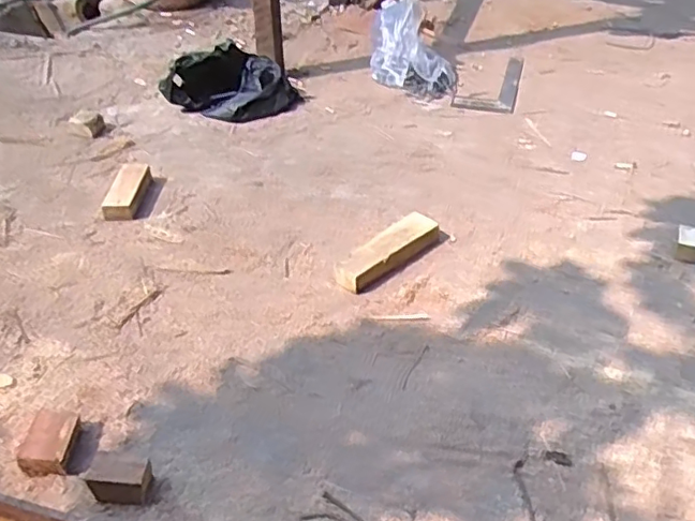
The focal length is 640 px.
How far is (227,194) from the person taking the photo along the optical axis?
1.28 metres

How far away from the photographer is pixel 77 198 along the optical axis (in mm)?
1253

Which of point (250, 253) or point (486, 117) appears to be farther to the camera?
point (486, 117)

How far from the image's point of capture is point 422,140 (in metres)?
1.46

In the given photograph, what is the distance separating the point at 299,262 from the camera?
1.14 meters

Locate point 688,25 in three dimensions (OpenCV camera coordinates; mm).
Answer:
(1030, -713, 1928)

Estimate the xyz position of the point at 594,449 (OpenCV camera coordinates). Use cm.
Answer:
(33.3, 25.5, 86.8)

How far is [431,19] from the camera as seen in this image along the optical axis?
197.5cm

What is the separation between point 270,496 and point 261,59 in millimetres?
1120

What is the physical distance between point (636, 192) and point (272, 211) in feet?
2.42

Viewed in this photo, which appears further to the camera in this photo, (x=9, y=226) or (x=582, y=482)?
(x=9, y=226)

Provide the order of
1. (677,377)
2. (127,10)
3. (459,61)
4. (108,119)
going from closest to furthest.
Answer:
(677,377), (108,119), (459,61), (127,10)

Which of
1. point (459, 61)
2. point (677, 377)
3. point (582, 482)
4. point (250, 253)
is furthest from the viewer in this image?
point (459, 61)

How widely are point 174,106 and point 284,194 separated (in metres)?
0.44

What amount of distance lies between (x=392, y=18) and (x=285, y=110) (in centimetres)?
39.8

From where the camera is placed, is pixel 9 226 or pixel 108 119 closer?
pixel 9 226

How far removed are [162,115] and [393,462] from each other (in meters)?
1.05

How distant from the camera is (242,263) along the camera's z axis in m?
1.13

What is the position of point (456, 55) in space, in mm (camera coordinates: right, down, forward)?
(307, -580, 1800)

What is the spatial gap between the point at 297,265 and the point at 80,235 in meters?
0.40

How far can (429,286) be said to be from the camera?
3.583 feet

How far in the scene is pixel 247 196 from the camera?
1.27 meters

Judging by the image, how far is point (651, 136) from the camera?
1462 millimetres
